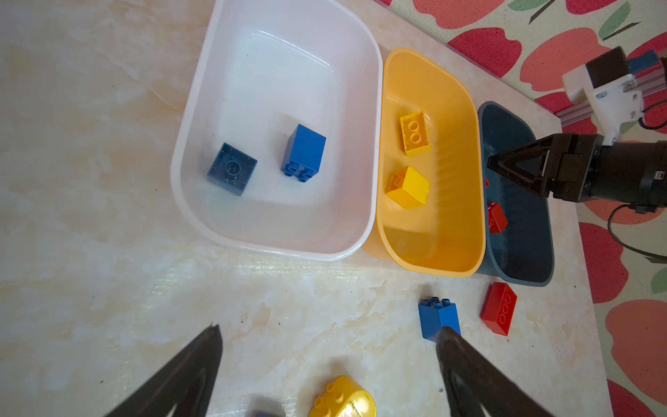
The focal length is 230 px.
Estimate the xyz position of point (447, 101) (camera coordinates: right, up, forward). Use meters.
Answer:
(0.171, 0.138, 0.336)

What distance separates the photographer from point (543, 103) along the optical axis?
0.632 m

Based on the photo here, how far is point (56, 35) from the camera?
0.188m

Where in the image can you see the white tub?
(281, 248)

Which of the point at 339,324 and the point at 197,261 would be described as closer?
the point at 197,261

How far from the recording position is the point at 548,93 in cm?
60.0

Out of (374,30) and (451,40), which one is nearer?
(374,30)

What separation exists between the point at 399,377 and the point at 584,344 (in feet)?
1.602

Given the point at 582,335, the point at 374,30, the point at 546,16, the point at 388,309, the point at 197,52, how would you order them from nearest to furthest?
the point at 197,52, the point at 388,309, the point at 374,30, the point at 546,16, the point at 582,335

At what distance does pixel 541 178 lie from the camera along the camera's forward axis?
26.7cm

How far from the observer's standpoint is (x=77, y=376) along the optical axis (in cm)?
16.1

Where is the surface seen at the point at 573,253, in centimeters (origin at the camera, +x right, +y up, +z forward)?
(54.9, -10.4, 52.3)

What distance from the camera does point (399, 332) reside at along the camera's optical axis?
0.284 meters

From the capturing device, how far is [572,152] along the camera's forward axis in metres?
0.246

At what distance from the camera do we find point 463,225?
12.03 inches

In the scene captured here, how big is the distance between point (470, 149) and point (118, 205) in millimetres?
392

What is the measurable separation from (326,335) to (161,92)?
0.893 feet

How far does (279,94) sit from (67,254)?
0.222 meters
